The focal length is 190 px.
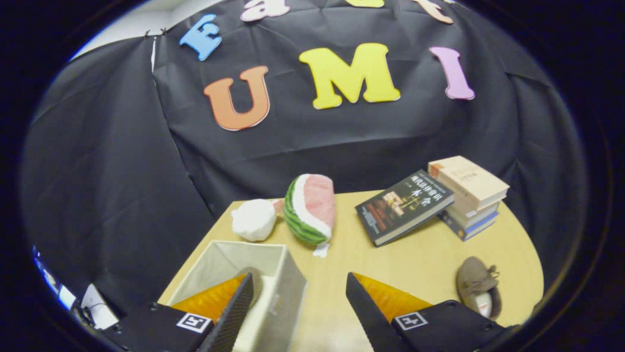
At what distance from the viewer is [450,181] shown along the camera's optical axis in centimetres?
47.2

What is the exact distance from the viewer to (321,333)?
24.7cm

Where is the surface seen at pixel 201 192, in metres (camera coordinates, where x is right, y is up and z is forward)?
(-0.645, -0.099, 0.981)

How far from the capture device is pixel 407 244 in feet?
1.41

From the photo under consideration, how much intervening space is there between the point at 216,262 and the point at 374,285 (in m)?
0.38

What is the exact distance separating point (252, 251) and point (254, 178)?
1.919 ft

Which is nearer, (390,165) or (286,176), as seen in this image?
(390,165)

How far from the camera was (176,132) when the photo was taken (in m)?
0.81

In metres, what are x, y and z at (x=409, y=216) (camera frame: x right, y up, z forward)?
(0.254, -0.116, 0.442)

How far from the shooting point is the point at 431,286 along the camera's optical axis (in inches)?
11.23

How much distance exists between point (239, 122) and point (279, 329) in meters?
0.86

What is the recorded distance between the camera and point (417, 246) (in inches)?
16.23

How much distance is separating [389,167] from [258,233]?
0.60 metres

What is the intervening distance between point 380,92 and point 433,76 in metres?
0.28

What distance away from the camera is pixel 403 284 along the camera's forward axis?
1.053 feet

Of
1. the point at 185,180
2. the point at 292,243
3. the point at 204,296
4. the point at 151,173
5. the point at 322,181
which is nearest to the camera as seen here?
the point at 204,296

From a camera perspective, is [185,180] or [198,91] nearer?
[198,91]

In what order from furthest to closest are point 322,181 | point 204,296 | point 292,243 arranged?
point 322,181 → point 292,243 → point 204,296

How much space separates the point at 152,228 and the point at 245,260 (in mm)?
720

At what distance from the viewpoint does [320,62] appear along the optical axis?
634 mm

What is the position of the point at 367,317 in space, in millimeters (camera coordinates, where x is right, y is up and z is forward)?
(37, -101, 84)

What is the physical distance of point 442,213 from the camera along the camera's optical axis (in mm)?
474
